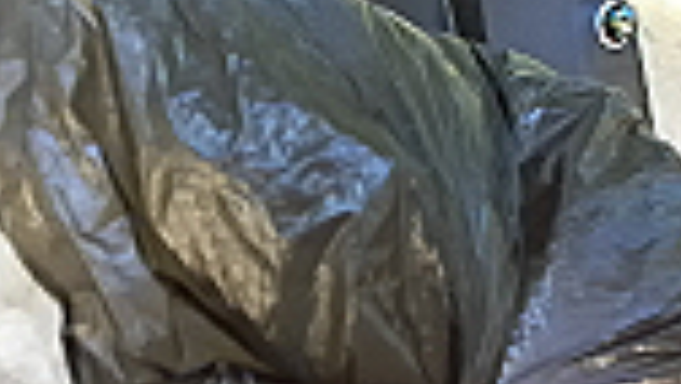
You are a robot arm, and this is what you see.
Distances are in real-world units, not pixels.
distance from point (294, 246) to point (170, 192):
3.7 cm
point (170, 192) z-depth:
12.8 cm
sensor-to-point (559, 321) distance:
12.1 cm
point (305, 170) distance from point (332, 278):
2.9 cm
distance from camera to point (305, 170):
12.8 cm
